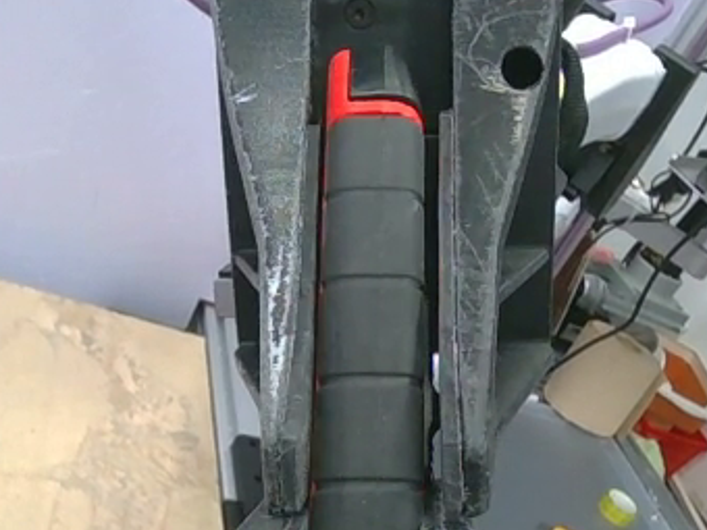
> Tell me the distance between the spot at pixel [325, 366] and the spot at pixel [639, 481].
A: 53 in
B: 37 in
B
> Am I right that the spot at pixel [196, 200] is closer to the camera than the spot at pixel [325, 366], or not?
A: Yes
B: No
B
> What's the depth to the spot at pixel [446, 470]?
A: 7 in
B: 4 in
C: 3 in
B
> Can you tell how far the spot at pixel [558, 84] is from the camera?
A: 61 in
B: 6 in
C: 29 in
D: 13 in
B
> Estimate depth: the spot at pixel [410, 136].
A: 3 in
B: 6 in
B
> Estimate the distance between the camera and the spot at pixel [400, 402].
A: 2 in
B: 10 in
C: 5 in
C
